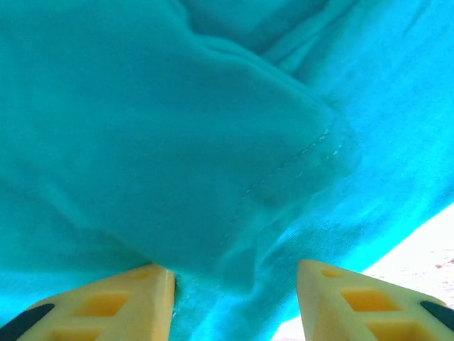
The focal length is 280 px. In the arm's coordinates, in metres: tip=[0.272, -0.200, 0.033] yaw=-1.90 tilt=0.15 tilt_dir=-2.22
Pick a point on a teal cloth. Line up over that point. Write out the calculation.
Teal cloth: at (220, 141)
Going straight down, the gripper lands at: (234, 275)
Gap right in the image ~ -0.003 m
Gap up in the image ~ 0.046 m
Image right, in the arm's axes = (cos(yaw), sin(yaw)) = (cos(-1.90), sin(-1.90)) = (-0.323, -0.946)
Image up, in the arm's axes = (-sin(yaw), cos(yaw)) = (0.946, -0.323)
Move = gap right * image right + gap up * image up = -0.003 * (-0.323, -0.946) + 0.046 * (0.946, -0.323) = (0.044, -0.012) m
New position = tip + move = (0.272, -0.200) + (0.044, -0.012) = (0.316, -0.212) m
Distance to move = sqrt(0.044**2 + (-0.012)**2) = 0.046 m
Lined up before moving (within 0.02 m)? 0.046 >= 0.02, so no
